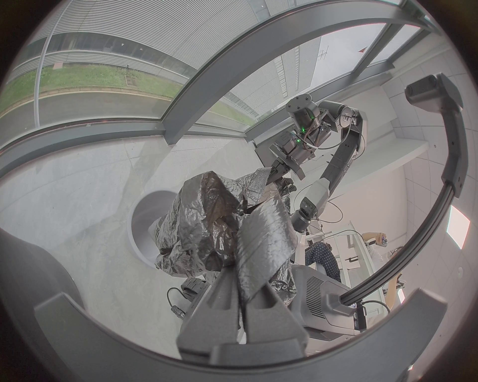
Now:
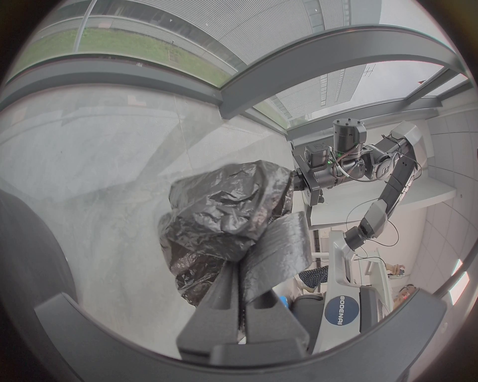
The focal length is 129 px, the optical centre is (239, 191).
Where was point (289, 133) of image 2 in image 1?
[248, 134]
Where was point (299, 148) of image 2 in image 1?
[264, 144]
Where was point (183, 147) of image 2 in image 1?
[136, 181]
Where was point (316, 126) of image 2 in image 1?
[272, 121]
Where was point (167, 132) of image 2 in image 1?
[122, 173]
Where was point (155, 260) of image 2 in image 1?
[133, 270]
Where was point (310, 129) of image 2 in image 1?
[267, 126]
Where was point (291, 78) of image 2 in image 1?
[211, 96]
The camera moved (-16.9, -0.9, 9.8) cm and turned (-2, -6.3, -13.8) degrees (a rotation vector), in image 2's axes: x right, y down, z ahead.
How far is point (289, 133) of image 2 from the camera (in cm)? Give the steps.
Match in image 1: (248, 134)
Lens distortion: too large to triangulate
Estimated depth ≈ 172.6 cm
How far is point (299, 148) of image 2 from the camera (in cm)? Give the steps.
Match in image 1: (264, 144)
Lens distortion: too large to triangulate
Estimated depth ≈ 192.5 cm
